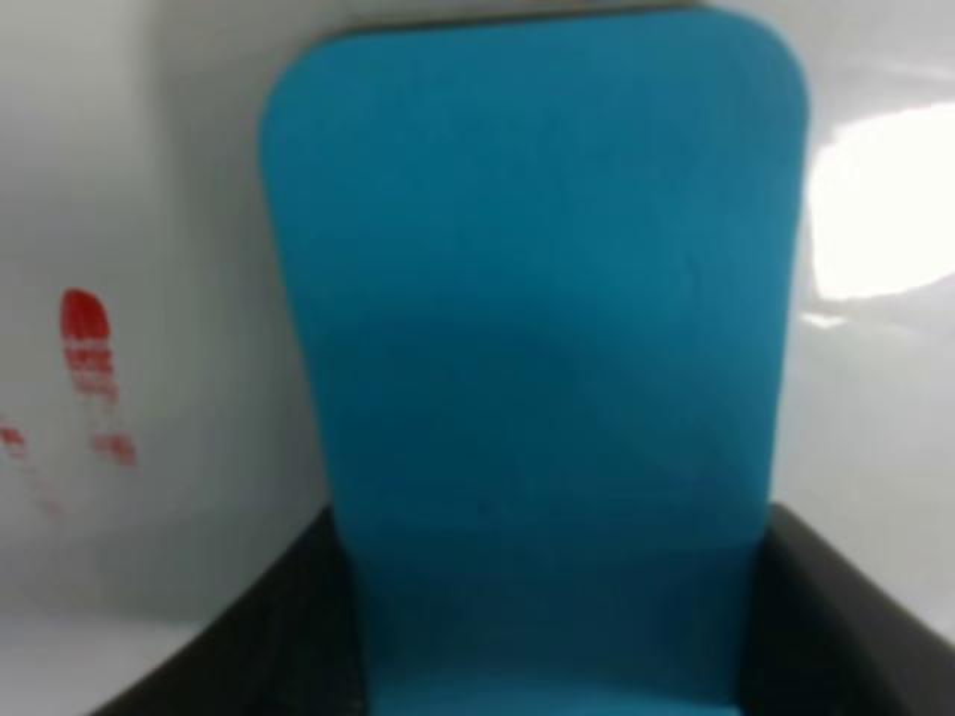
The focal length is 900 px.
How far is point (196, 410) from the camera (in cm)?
11.4
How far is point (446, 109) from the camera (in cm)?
8.5
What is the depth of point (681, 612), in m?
0.106
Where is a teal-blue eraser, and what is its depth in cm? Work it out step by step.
Pixel: (537, 328)
Edges: (306, 362), (782, 362)
Size in pixels = 782 - 306 = 476 px
Physical size ≈ 4.9 cm
Depth = focal length × physical size / size in pixels = 900 × 4.9 / 476 = 9.3 cm
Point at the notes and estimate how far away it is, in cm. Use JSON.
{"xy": [88, 375], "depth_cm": 11.1}
